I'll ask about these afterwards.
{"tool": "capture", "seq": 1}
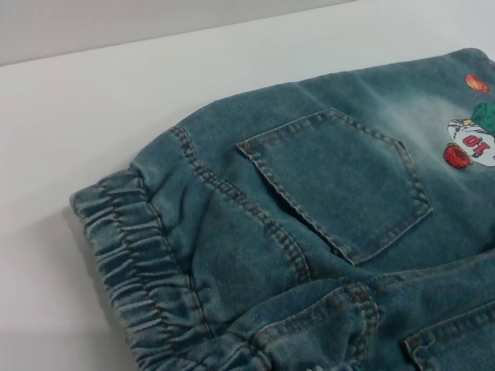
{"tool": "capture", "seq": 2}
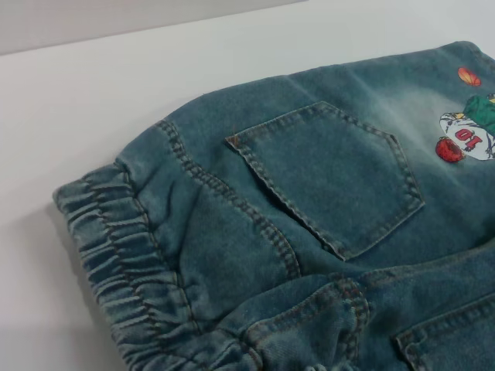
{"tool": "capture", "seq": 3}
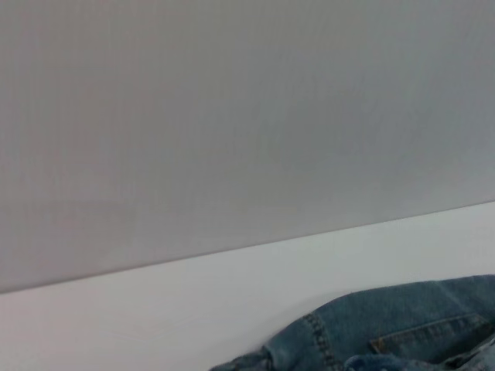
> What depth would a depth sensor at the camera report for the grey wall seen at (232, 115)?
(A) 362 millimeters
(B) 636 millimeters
(A) 362 millimeters
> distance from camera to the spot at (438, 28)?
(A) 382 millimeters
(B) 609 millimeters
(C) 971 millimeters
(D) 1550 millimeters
(A) 382 millimeters
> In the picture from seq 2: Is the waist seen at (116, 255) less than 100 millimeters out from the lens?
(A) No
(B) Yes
(A) No
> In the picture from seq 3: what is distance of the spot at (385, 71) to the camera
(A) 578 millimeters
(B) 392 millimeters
(B) 392 millimeters
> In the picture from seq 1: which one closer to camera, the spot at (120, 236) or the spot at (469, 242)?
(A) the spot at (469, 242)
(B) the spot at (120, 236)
(B) the spot at (120, 236)
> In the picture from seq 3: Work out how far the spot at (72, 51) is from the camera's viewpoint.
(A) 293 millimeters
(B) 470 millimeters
(A) 293 millimeters
